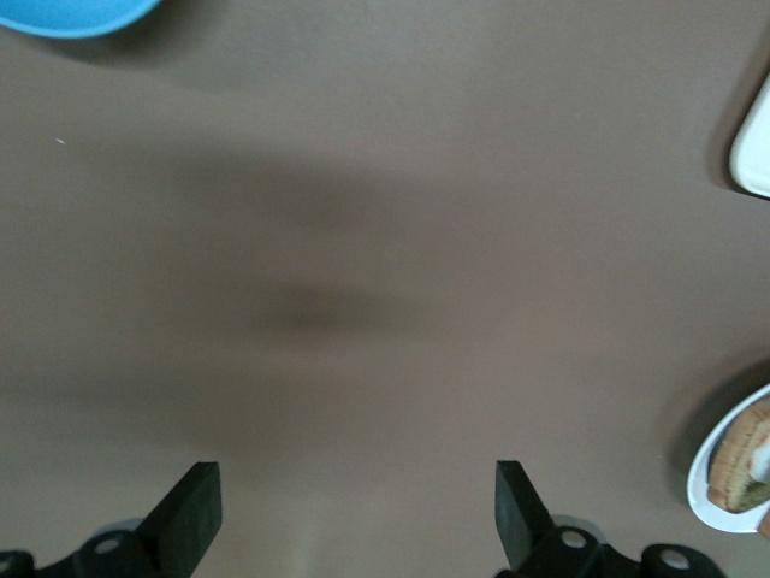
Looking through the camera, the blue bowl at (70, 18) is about 22.6 centimeters away.
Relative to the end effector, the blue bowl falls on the left.
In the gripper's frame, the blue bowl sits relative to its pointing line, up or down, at 19.1 centimeters up.
